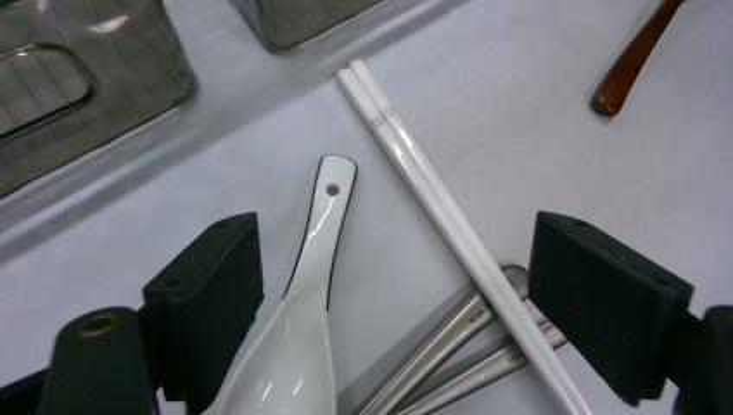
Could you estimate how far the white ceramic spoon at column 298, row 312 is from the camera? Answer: 153 millimeters
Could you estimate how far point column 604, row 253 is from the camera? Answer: 76 millimeters
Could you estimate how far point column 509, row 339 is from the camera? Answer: 170 millimeters
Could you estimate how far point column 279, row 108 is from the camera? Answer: 178 millimeters
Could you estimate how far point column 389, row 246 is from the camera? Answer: 172 millimeters
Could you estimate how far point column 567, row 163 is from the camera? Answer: 197 millimeters
